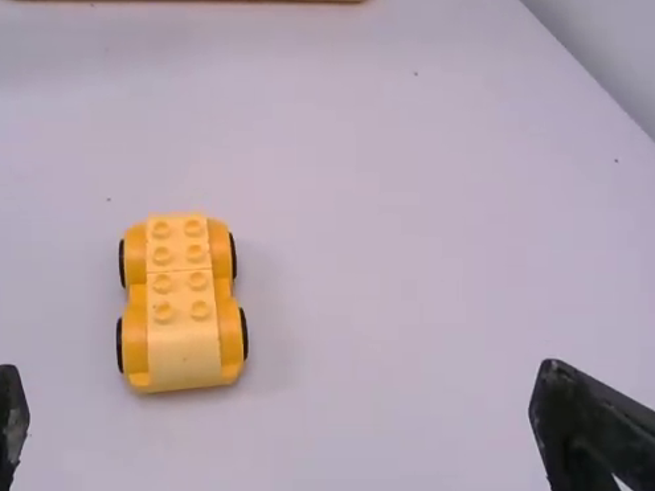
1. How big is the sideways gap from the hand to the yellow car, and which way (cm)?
Left: 4.5 cm.
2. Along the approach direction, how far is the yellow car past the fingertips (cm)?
12.4 cm.
